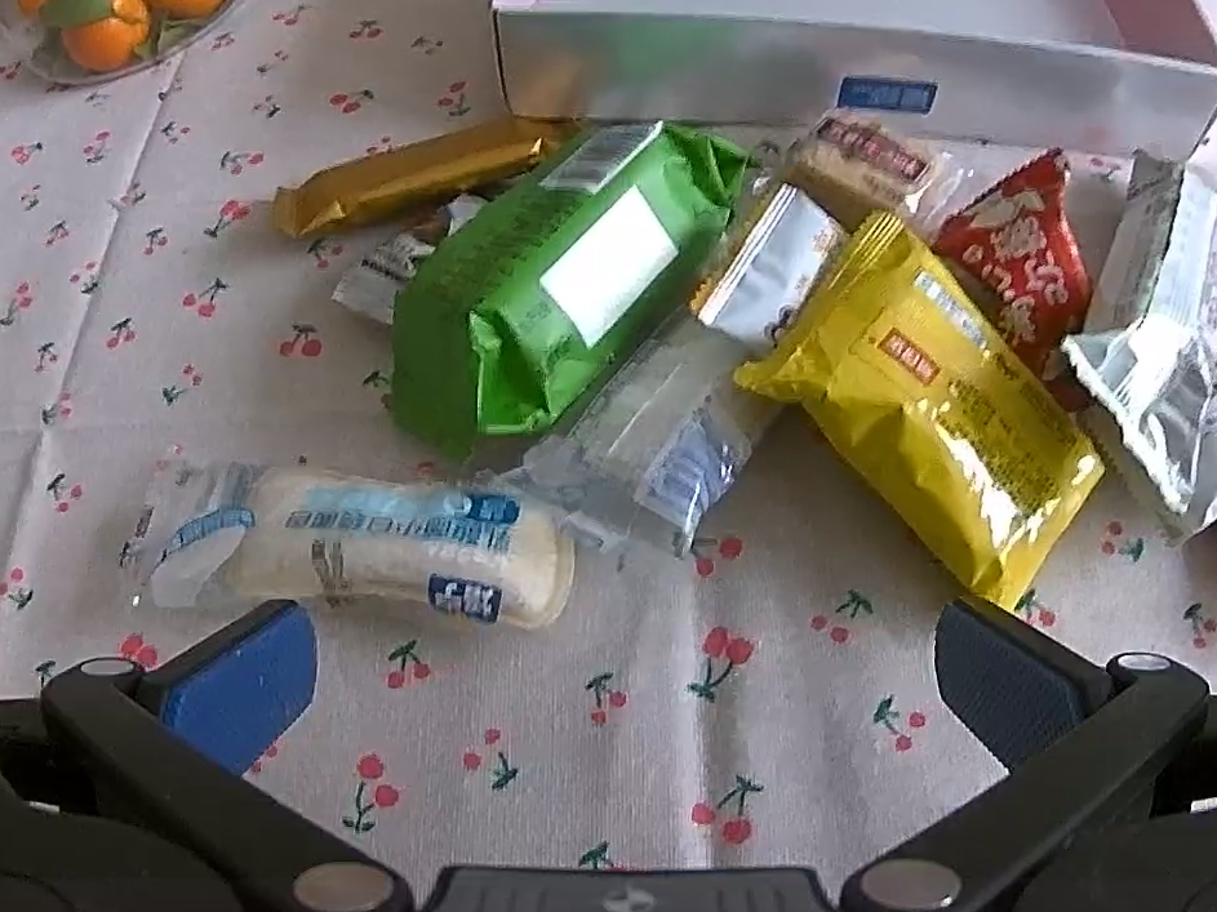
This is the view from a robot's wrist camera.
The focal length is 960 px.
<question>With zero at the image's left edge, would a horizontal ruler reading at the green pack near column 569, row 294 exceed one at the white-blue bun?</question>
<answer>yes</answer>
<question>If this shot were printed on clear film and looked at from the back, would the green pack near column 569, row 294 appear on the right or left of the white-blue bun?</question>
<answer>left</answer>
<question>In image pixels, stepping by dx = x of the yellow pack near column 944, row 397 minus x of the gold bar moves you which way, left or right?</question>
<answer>right</answer>
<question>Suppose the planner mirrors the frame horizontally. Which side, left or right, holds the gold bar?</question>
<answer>right</answer>
